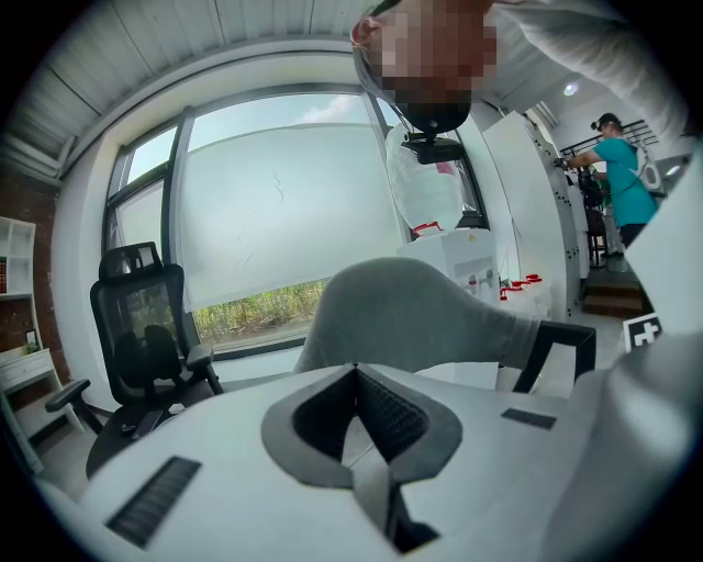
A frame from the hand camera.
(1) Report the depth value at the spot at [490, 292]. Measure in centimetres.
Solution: roughly 50.3 cm
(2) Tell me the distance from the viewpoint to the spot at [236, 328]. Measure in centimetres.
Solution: roughly 97.8 cm
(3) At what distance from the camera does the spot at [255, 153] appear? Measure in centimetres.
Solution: roughly 92.8 cm
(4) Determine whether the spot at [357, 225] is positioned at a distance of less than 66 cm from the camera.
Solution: no
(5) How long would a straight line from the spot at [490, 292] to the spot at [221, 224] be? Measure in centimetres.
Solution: roughly 150.5 cm
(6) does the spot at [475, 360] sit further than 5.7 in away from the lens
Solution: yes
